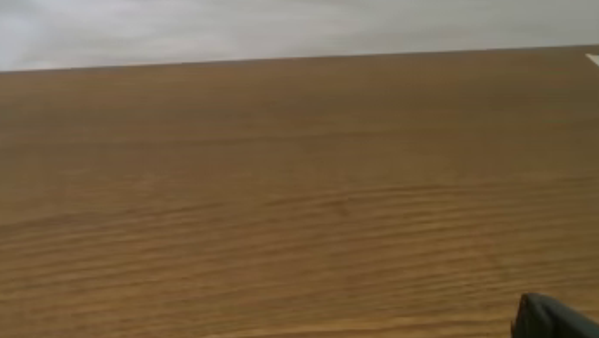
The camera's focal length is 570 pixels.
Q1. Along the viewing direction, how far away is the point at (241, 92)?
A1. About 571 millimeters from the camera.

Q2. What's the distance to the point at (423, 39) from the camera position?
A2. The camera is 691 millimeters from the point at (423, 39).

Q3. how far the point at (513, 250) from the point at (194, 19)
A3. They're about 393 millimeters apart.

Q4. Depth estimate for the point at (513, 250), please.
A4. About 400 millimeters from the camera.

